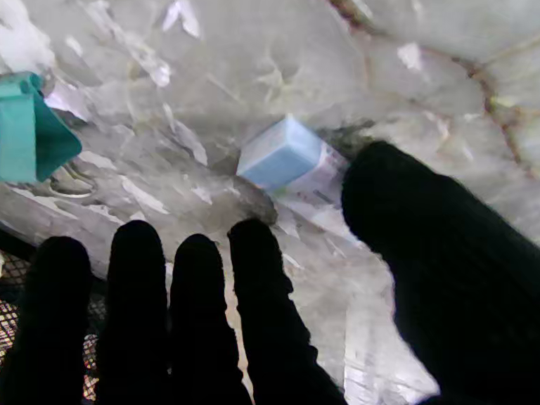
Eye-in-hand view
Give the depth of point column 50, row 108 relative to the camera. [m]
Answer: approx. 0.105 meters
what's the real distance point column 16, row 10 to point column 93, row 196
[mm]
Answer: approx. 77 millimeters
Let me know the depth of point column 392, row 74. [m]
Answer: approx. 0.087 meters
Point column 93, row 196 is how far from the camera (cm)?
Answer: approx. 14.6 centimeters
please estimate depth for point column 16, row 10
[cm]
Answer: approx. 8.2 centimeters
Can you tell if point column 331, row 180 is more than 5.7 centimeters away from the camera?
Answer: yes
